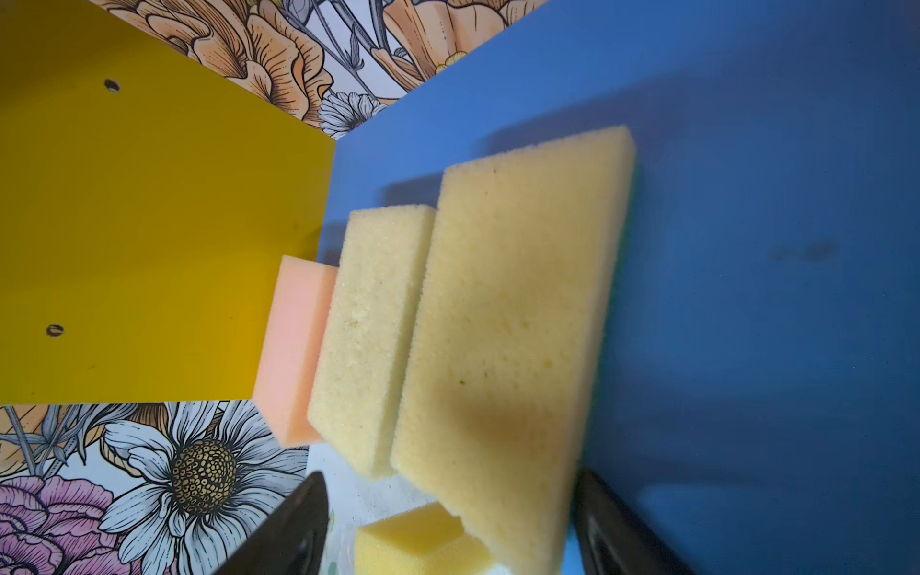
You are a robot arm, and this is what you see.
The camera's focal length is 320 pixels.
Prompt: Pulled directly away from the camera, would the yellow sponge at 532,206 lead the way ahead of the peach-pink sponge at 304,286?
(1) yes (2) no
Response: (2)

Prompt: To get the peach-pink sponge at 304,286 out of the picture by the longest sideways route, do I slide it right or left?
(1) left (2) right
Response: (2)

Prompt: Would the NumPy slice img[:, img.shape[1] // 2:] include the peach-pink sponge at 304,286?
(1) yes (2) no
Response: (2)

